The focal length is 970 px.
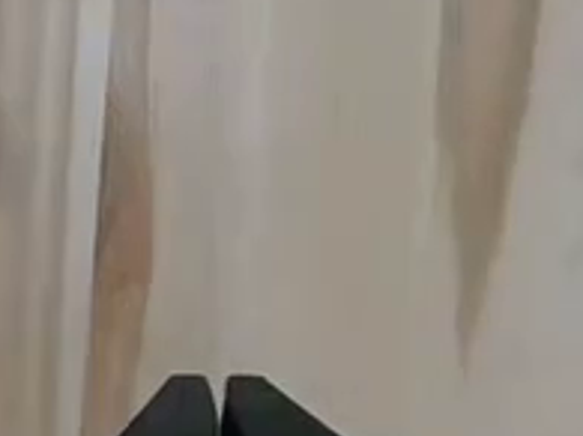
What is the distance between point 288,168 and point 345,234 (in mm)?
24

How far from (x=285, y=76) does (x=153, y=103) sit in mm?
38

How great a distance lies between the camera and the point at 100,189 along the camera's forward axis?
26.2 cm

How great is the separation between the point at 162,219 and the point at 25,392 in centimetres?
6.0

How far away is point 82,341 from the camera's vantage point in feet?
0.839

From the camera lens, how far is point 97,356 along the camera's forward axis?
10.10 inches

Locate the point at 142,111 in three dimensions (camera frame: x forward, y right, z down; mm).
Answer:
(267, -42, -29)

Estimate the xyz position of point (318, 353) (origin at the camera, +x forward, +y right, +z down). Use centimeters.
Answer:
(27.2, 0.6, 3.8)

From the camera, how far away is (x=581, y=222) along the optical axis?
29.7cm

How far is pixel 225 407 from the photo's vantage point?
96 millimetres

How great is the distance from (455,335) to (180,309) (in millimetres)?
79

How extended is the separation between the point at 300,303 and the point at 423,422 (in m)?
0.048

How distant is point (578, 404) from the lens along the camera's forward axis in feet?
0.954

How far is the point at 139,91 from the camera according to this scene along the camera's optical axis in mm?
267

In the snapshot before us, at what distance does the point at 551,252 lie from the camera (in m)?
0.294

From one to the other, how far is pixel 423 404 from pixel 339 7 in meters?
0.115

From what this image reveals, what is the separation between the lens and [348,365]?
0.274 meters

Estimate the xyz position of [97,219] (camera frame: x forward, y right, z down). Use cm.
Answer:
(26.1, -5.4, 0.0)
